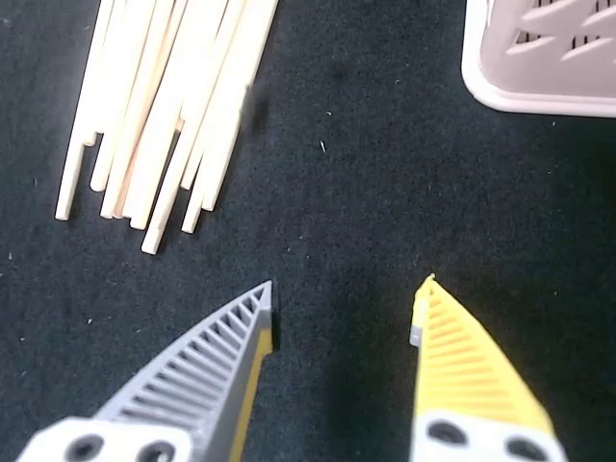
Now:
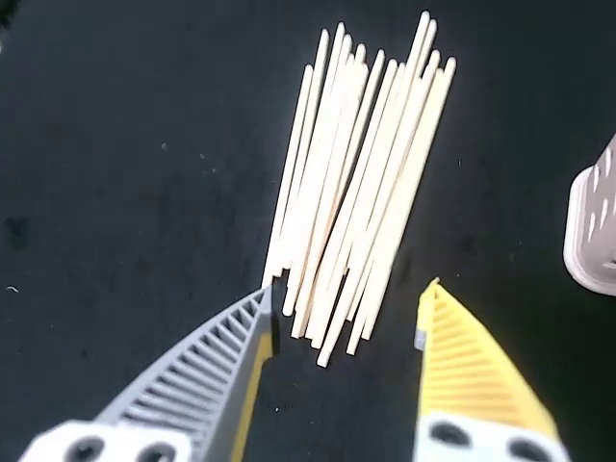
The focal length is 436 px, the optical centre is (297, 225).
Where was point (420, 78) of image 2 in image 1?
out of view
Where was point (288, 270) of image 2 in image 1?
[101, 135]
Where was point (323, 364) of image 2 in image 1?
[151, 250]
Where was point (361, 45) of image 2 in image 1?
out of view
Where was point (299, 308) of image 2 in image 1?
[114, 179]
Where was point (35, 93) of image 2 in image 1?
out of view
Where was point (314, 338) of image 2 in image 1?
[134, 216]
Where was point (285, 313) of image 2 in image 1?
[94, 187]
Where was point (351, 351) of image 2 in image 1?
[189, 228]
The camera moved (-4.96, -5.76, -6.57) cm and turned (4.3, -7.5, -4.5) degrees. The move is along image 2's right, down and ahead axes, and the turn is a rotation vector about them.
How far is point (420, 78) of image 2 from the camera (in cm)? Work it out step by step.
In image 1: out of view, so can't triangulate
Depth by eye ≈ 29.8 cm
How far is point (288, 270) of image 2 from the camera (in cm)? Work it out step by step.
In image 1: (101, 135)
Lens distortion: small
With the camera's turn undone = (101, 135) rotated by (-4.3, 7.5, 4.5) degrees = (174, 160)
Disparity in x = 174 - 288 = -114 px
Pixels from centre = 174 - 297 = -123 px
Depth = (focal length × move right - pixels from centre × move ahead) / disparity = (436 × (-4.96) - (-123) × (-6.57)) / (-114) = (-2162.56 - 808.11) / (-114) = -2970.67 / (-114) = 26.1 cm
